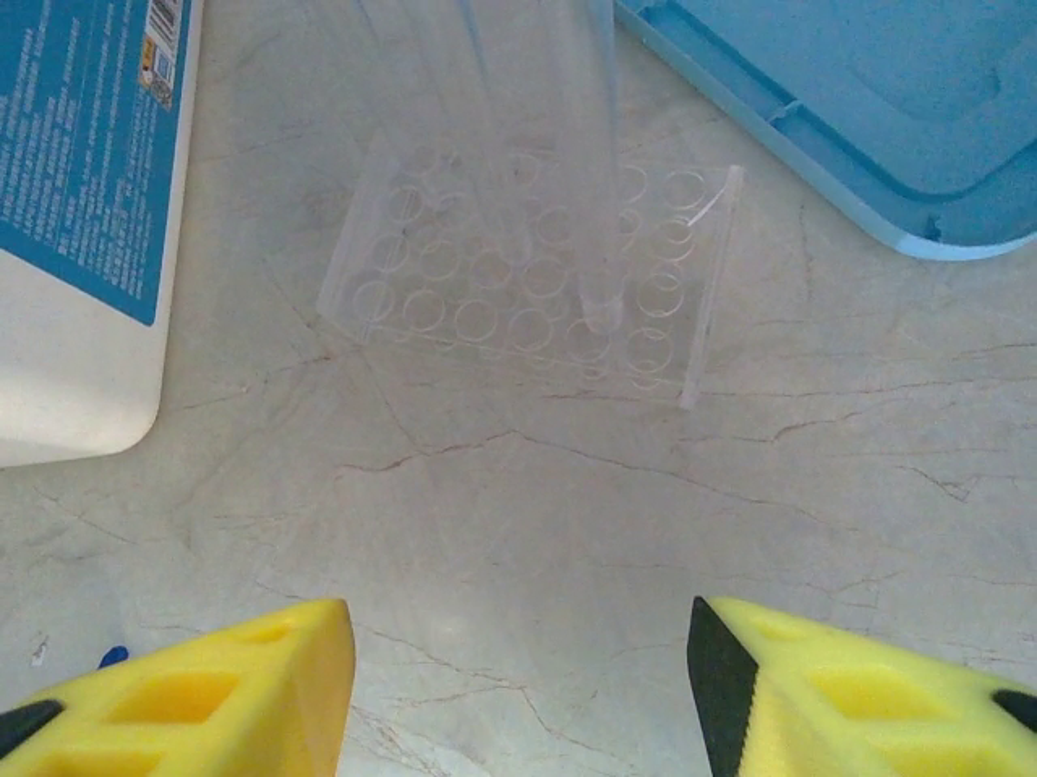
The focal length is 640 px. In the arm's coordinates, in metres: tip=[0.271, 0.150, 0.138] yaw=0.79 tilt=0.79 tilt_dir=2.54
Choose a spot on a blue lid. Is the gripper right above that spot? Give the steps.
Blue lid: at (898, 106)
Spot straight below the gripper: (589, 612)
Gap right in the image ≈ 0.122 m
Gap up in the image ≈ 0.173 m
Image right, in the arm's axes = (cos(yaw), sin(yaw)) = (cos(0.79), sin(0.79)) = (0.704, 0.710)
Image up, in the arm's axes = (-sin(yaw), cos(yaw)) = (-0.710, 0.704)
Move = gap right · image right + gap up · image up = 0.122 · (0.704, 0.710) + 0.173 · (-0.710, 0.704) = (-0.037, 0.208) m
New position = tip + move = (0.271, 0.150) + (-0.037, 0.208) = (0.234, 0.358) m
Length of the move = √((-0.037)² + 0.208²) = 0.211 m
Lined up (within 0.02 m)? 0.211 ≥ 0.02, so no
